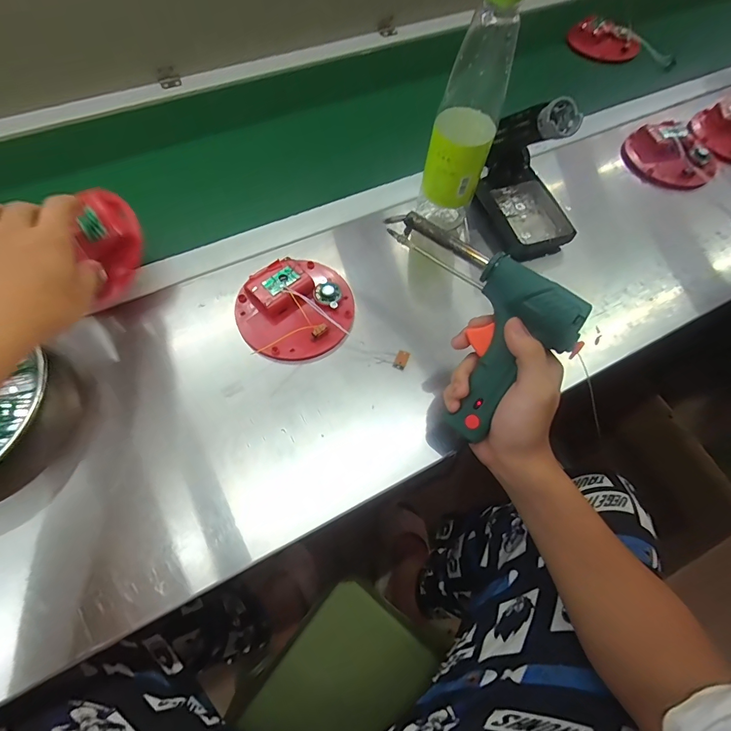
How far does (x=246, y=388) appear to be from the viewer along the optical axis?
376 mm

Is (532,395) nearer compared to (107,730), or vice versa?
(532,395)

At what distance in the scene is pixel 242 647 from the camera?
61.5 centimetres

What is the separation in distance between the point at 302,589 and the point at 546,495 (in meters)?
0.634

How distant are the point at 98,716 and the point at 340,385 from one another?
0.371 metres

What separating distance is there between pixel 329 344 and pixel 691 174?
1.885ft

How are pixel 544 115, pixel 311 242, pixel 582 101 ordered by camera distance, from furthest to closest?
pixel 582 101, pixel 311 242, pixel 544 115

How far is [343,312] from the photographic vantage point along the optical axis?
0.417 meters

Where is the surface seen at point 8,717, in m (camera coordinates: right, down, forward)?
(-0.306, 0.301, 0.338)

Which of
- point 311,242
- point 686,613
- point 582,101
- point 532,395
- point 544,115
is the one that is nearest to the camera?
point 532,395

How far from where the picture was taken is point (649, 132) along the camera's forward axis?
58.2 cm

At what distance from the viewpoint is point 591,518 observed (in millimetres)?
335

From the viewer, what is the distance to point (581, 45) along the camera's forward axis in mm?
759

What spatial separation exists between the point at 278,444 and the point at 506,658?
0.314 m

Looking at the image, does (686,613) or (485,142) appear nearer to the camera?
(686,613)

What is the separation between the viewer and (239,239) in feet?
1.528

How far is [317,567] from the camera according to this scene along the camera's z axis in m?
0.803

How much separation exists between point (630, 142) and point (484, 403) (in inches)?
21.54

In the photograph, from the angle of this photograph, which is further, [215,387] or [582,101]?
[582,101]

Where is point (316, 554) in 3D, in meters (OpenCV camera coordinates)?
(-0.100, 0.389, 0.810)

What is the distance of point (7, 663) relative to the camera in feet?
1.137

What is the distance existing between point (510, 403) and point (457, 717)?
1.063 ft

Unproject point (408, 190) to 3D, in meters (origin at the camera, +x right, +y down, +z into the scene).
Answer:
(0.053, -0.217, 0.490)
